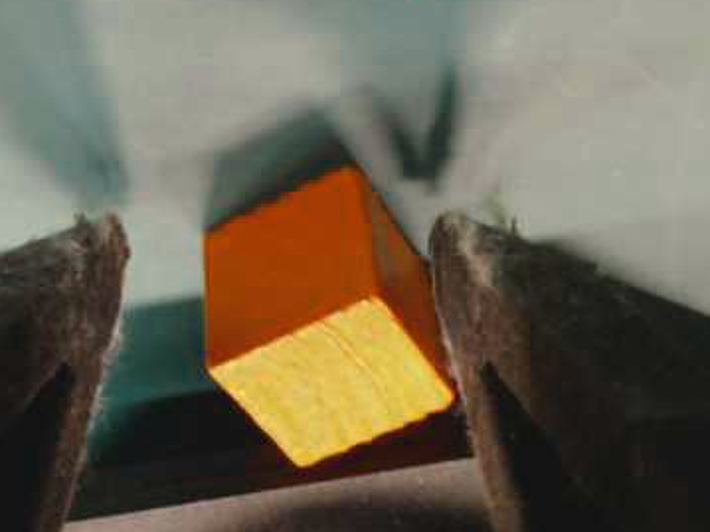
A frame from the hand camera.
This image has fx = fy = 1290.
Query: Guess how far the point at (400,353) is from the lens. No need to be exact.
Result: 0.17 m
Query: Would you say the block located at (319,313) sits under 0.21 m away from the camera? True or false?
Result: True
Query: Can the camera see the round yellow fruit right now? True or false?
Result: False
